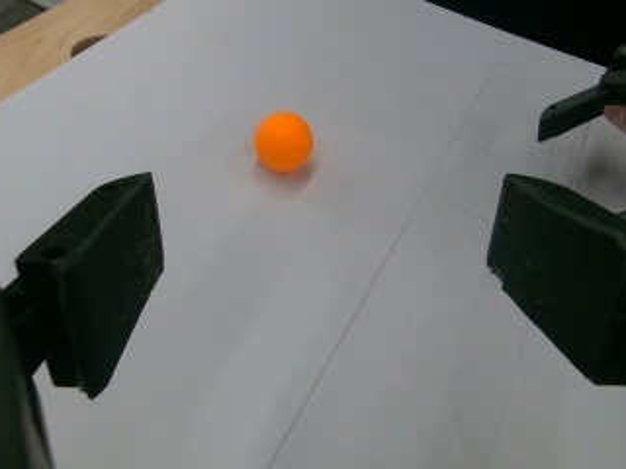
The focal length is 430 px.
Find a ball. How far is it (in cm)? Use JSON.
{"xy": [282, 141], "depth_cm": 27.2}
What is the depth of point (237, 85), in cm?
34.9
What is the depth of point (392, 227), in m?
0.284
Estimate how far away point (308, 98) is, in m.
0.347
